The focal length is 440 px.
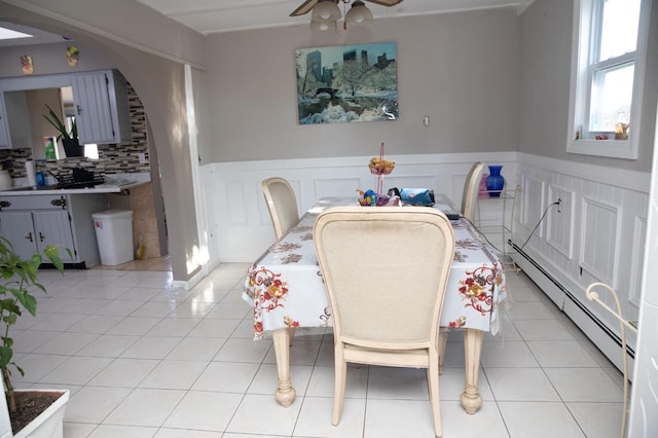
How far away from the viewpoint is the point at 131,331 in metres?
3.04

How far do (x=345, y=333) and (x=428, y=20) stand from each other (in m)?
3.21

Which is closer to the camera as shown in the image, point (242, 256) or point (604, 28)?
point (604, 28)

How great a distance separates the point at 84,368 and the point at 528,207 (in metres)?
3.52

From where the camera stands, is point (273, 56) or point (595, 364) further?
point (273, 56)

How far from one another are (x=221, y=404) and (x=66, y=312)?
203 centimetres

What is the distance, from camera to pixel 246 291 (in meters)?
2.01

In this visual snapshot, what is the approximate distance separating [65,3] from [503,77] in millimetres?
3420

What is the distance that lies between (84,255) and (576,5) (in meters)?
4.82

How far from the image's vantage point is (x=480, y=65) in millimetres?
3967

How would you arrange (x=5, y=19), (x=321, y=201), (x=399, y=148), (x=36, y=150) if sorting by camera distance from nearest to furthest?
(x=5, y=19)
(x=321, y=201)
(x=399, y=148)
(x=36, y=150)

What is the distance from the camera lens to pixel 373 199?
2.47 m

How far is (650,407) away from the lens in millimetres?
1254

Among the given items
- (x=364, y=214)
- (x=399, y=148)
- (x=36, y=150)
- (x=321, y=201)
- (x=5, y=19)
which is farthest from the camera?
(x=36, y=150)

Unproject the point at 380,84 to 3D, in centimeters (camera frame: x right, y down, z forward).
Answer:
(48, -124, 405)

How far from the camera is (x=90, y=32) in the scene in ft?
8.80

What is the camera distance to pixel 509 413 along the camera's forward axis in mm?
1970

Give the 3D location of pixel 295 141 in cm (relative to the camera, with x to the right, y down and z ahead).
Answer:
(-33, -76, 429)

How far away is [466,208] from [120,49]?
2.62m

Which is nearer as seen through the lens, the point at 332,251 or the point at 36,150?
the point at 332,251

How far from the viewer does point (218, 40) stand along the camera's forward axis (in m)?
4.23

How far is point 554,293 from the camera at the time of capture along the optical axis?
123 inches

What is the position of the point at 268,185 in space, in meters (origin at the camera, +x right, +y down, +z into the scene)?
(-0.37, -0.20, 2.65)
